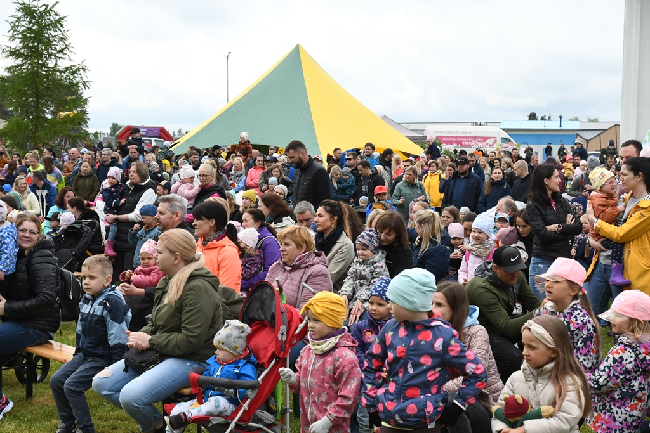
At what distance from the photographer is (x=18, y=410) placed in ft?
19.0

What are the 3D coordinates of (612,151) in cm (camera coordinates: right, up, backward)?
(778, 175, -1708)

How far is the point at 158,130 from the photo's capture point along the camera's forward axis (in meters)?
45.5

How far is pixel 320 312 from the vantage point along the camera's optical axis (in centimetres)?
424

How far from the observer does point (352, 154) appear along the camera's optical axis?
13.9m

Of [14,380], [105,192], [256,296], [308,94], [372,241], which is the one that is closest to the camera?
[256,296]

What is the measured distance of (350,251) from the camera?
6.19 m

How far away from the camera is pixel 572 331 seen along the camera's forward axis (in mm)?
4258

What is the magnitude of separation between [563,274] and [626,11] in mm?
24722

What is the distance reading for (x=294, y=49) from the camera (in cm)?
2058

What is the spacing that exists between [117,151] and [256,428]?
1400 cm

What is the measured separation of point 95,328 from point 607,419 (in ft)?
12.6

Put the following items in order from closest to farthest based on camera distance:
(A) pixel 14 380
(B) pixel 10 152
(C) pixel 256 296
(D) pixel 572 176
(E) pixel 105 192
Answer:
(C) pixel 256 296 → (A) pixel 14 380 → (E) pixel 105 192 → (D) pixel 572 176 → (B) pixel 10 152

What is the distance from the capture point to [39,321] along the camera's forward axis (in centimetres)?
595

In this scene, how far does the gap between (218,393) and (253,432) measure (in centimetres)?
37

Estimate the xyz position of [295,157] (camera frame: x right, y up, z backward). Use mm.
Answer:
(-399, 797, -8516)

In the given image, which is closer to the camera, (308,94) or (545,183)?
(545,183)

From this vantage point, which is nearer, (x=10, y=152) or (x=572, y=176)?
(x=572, y=176)

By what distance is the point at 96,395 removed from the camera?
6.18 metres

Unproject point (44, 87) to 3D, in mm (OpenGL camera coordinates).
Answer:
(-11555, 5327, -25938)

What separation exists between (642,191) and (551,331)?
8.64 feet

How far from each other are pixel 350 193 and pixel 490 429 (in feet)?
26.4

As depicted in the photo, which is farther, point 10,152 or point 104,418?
point 10,152
